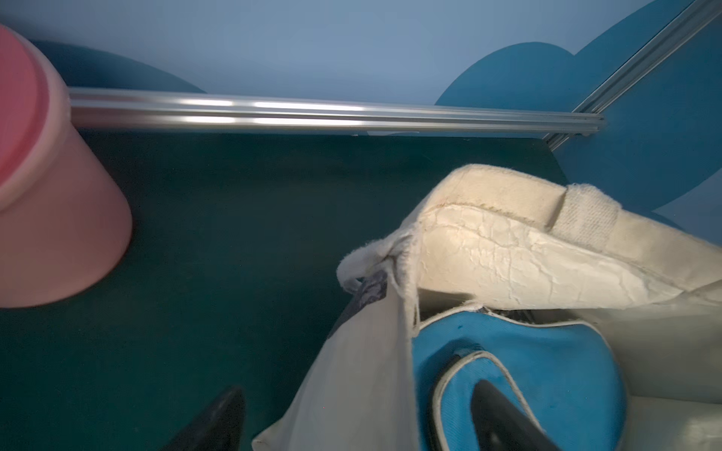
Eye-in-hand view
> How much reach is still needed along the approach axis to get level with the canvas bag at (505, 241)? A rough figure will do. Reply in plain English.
For the fingertips to be even with the canvas bag at (505, 241), the arm must advance 0.11 m.
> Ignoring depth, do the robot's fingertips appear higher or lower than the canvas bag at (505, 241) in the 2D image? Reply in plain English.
The robot's fingertips are lower in the 2D image.
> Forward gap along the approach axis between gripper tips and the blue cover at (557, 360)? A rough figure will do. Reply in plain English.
For the fingertips to be even with the blue cover, the arm must advance 0.09 m.
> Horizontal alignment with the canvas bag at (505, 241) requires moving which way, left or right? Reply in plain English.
The side of the gripper that the canvas bag at (505, 241) is on is the right.
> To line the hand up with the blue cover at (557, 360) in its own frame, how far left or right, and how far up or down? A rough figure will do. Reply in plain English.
The in-plane displacement from the gripper axis to the blue cover at (557, 360) amounts to 0.18 m to the right and 0.11 m down.
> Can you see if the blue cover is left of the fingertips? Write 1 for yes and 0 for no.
0
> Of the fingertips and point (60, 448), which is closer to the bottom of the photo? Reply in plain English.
Point (60, 448) is nearer the bottom of the photo than the fingertips.
